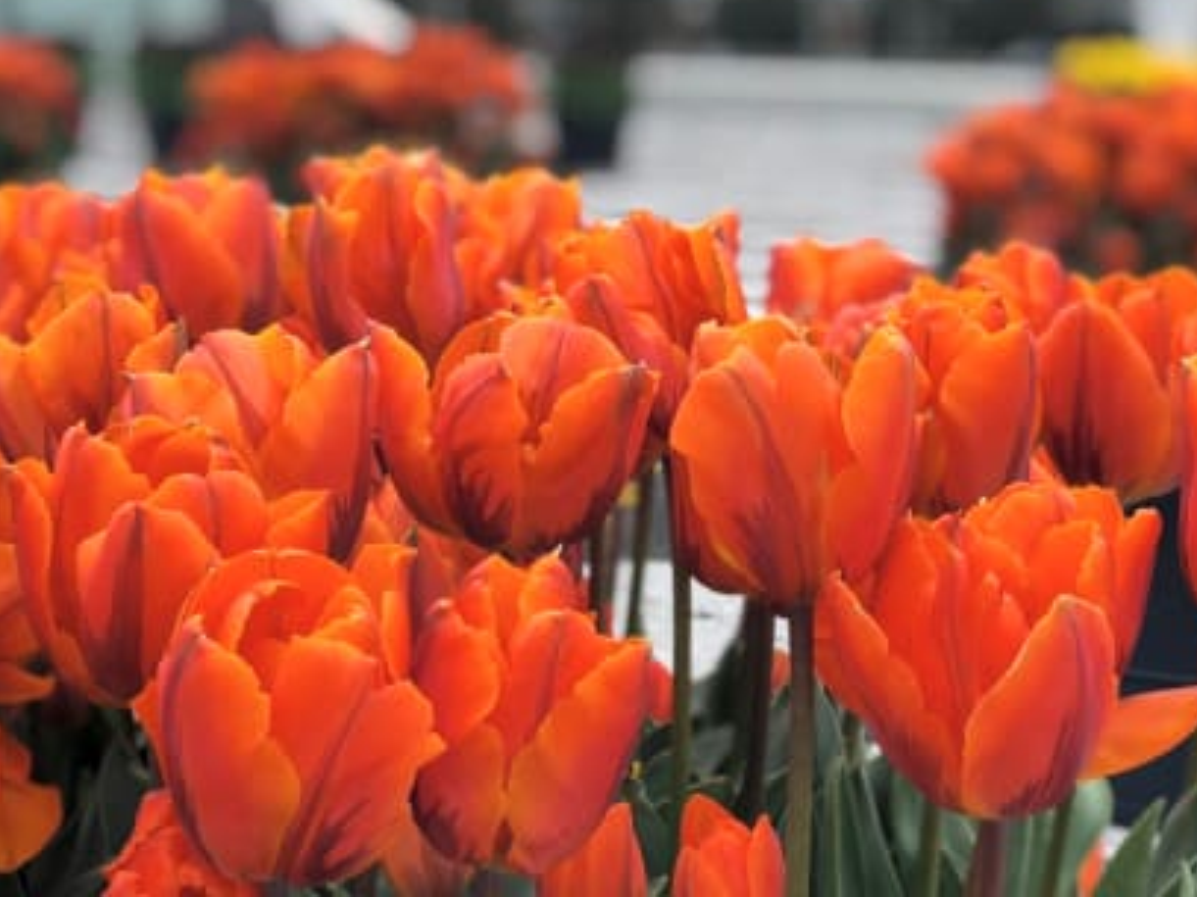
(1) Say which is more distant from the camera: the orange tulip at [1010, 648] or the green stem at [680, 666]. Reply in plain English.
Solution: I'd go with the green stem.
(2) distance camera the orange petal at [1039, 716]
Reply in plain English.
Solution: I'd estimate 94.2 centimetres.
